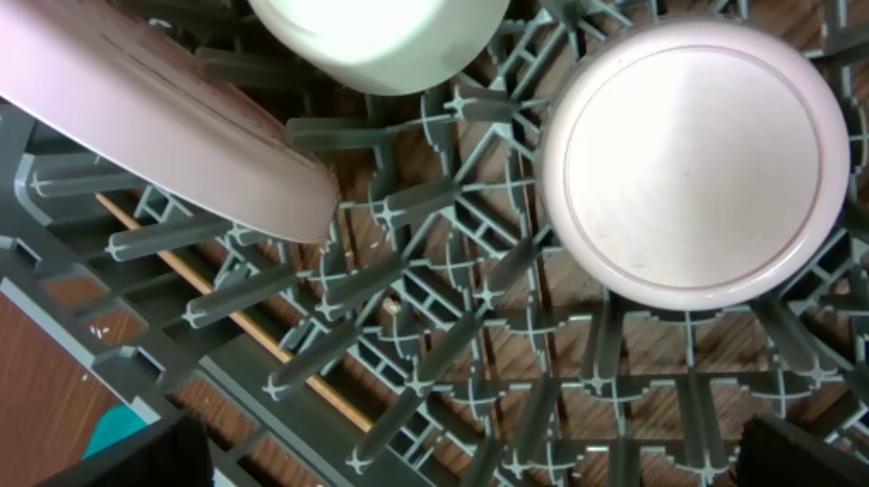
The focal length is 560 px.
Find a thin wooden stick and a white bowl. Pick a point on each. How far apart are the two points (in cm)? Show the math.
Thin wooden stick: pixel (178, 265), depth ≈ 34.7 cm
White bowl: pixel (695, 163), depth ≈ 18.1 cm
Offset in the image plane ≈ 26.1 cm
Depth offset = 34.7 − 18.1 = 16.6 cm
Distance = √(offset in the image plane² + depth offset²) = √(26.1² + 16.6²) = 30.9 cm
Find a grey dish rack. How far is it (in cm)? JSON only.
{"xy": [19, 214], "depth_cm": 31.2}
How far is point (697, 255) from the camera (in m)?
0.188
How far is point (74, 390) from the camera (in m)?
0.432
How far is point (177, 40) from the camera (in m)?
0.287
